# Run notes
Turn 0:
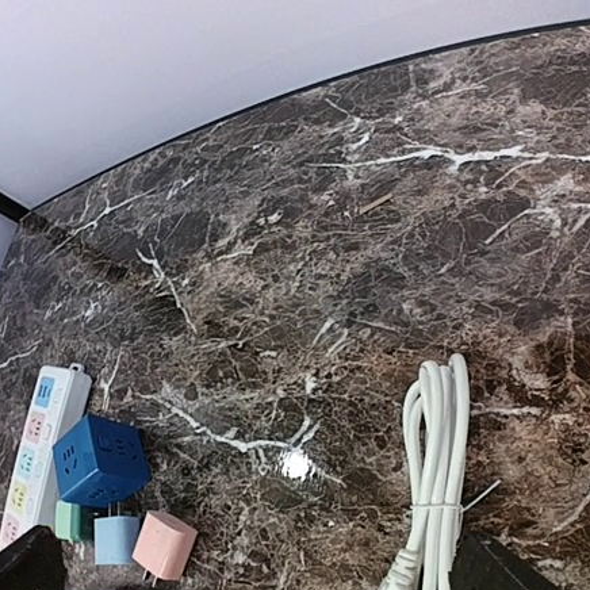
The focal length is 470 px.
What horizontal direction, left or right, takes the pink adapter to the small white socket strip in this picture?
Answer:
Left.
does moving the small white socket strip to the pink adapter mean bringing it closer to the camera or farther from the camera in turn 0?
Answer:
Closer.
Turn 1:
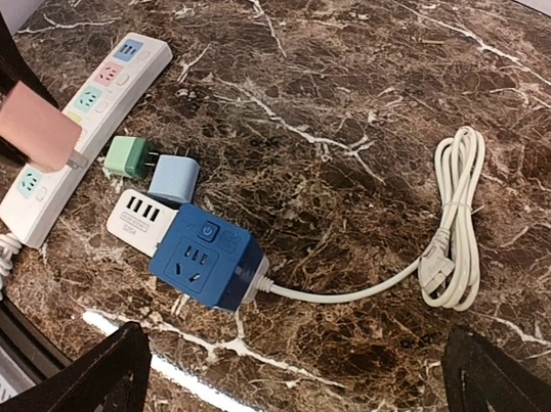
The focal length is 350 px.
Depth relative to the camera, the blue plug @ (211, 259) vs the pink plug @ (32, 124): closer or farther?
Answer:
Farther.
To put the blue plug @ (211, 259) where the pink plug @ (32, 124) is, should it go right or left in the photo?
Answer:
Left.
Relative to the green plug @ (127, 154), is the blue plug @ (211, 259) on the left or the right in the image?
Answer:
Right.
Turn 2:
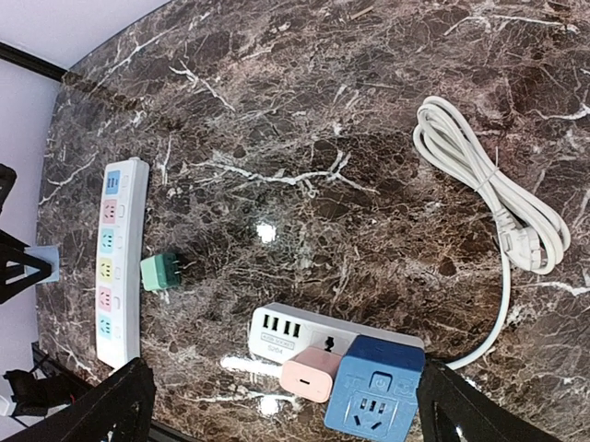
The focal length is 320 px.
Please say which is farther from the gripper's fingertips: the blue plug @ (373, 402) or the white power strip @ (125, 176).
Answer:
The white power strip.
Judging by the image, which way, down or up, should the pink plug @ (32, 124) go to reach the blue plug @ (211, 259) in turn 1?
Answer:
Down.
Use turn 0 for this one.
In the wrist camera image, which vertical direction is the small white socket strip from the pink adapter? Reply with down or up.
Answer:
Up.
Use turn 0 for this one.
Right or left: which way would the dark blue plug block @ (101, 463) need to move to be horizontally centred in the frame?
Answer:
Right.
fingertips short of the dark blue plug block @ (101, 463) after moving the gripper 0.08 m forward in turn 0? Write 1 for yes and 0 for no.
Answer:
1
